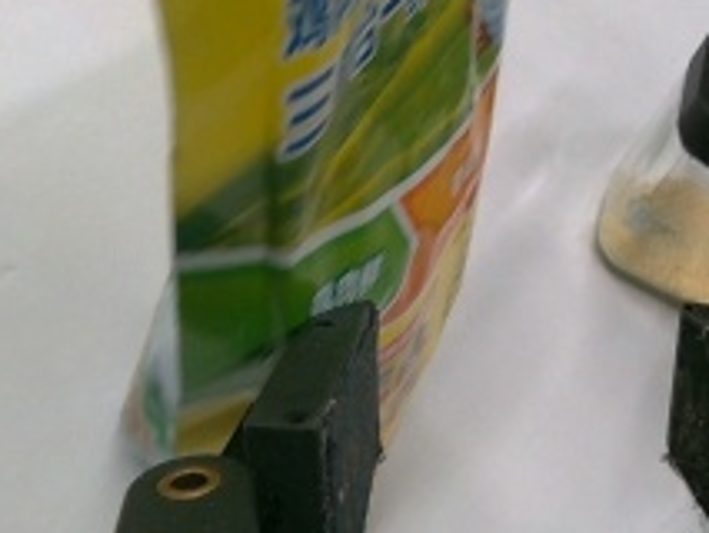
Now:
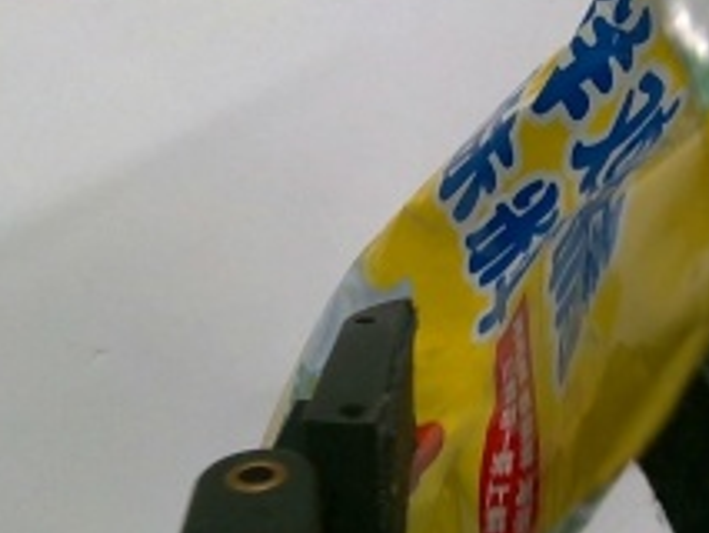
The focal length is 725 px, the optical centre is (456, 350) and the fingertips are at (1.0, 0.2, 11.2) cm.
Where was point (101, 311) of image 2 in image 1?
[6, 235]
